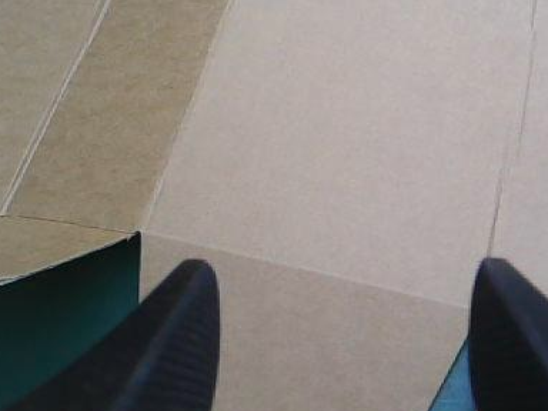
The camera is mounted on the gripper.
The distance between the lens and the lid panel located at (x=361, y=86) is 0.40 m.
Looking through the camera, the spot at (x=103, y=46) is about 0.46 m away.
The actual distance between the lid panel located at (x=361, y=86) and the spot at (x=533, y=196) is close to 0.11 m.
The range from the camera to the spot at (x=117, y=203) is 0.41 m.
The estimated depth of the spot at (x=533, y=196) from the camera is 0.36 m.
Checking the spot at (x=174, y=363) against the spot at (x=147, y=193), the one with less depth is the spot at (x=174, y=363).
